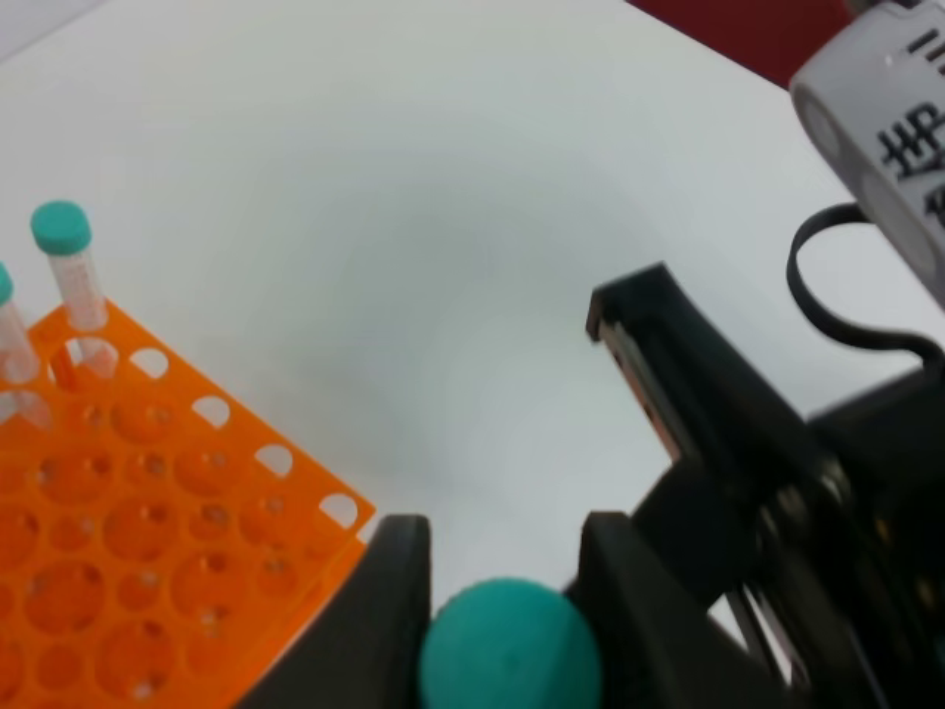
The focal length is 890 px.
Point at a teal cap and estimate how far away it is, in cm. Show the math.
Location: (508, 658)
Opposite edges: (423, 644), (597, 644)
Apparent size = 597 − 423 = 174 px
Actual size ≈ 2.0 cm
Distance from the camera = focal length × actual size ÷ apparent size = 890 × 2.0 ÷ 174 = 10.2 cm
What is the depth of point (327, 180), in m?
0.508
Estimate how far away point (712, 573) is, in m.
0.180
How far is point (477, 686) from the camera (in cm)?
10.0
